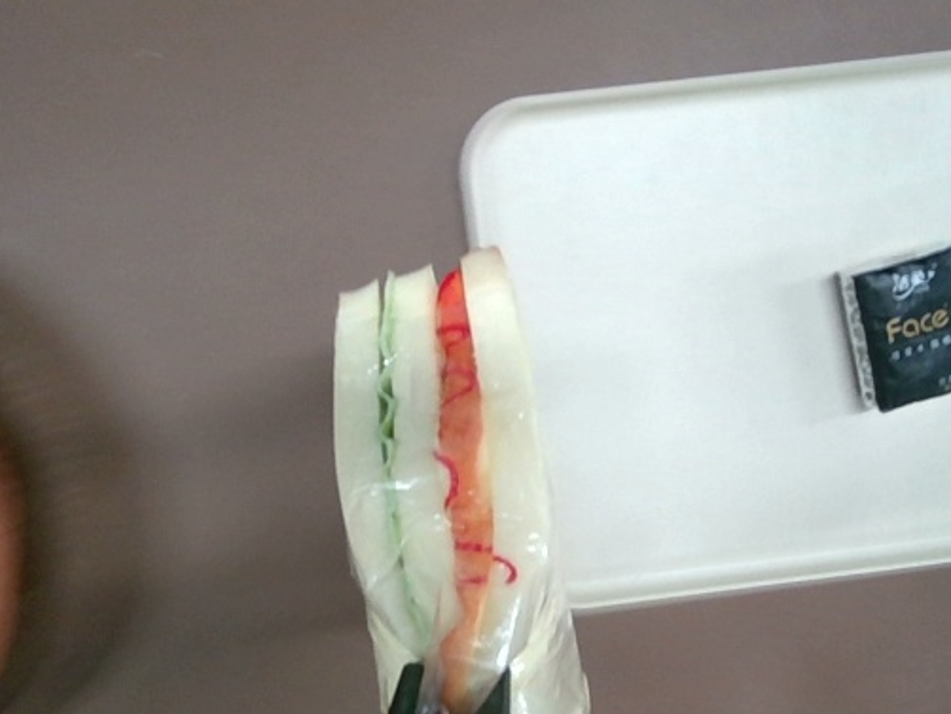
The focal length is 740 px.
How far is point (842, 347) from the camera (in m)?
0.393
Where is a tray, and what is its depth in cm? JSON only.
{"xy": [675, 220], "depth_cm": 37.5}
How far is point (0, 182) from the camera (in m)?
0.359
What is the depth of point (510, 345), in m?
0.161
